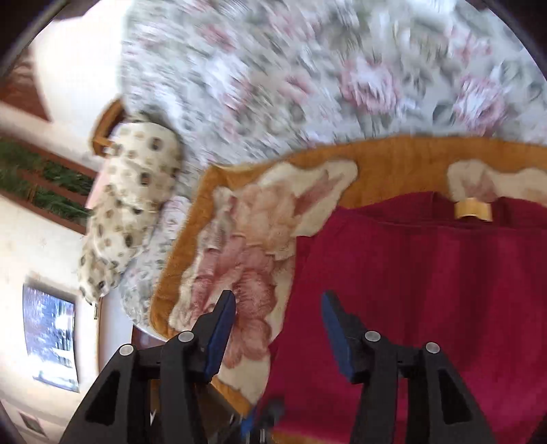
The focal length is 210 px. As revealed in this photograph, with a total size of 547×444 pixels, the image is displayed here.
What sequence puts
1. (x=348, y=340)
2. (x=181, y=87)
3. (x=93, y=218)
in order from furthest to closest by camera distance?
(x=93, y=218) > (x=181, y=87) > (x=348, y=340)

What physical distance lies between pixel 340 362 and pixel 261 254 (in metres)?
0.26

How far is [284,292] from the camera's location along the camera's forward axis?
0.28m

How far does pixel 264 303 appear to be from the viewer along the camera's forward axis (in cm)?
29.5

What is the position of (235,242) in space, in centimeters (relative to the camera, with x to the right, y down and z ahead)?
(-7.4, 0.1, 39.4)

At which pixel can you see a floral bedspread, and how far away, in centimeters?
(290, 75), 24.3 centimeters

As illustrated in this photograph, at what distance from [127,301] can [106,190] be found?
0.33 metres

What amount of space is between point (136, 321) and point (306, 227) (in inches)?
21.48

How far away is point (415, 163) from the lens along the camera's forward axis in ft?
0.70

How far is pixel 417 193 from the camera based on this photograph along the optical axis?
0.19m

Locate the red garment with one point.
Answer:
(427, 290)

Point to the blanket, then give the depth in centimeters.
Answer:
[394,153], 23.8 centimeters

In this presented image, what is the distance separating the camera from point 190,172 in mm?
542

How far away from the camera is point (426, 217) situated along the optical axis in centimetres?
17.5

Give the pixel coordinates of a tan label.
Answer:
(473, 207)

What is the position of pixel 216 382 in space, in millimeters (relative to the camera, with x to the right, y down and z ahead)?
(-108, 259, 316)

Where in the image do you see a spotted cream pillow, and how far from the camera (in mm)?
(134,204), 445 mm

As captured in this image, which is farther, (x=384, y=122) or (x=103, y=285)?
(x=103, y=285)

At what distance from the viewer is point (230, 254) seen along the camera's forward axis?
391 millimetres

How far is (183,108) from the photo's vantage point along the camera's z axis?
0.41 meters

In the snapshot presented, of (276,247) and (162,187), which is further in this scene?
(162,187)

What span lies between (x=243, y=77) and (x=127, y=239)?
18.36 inches
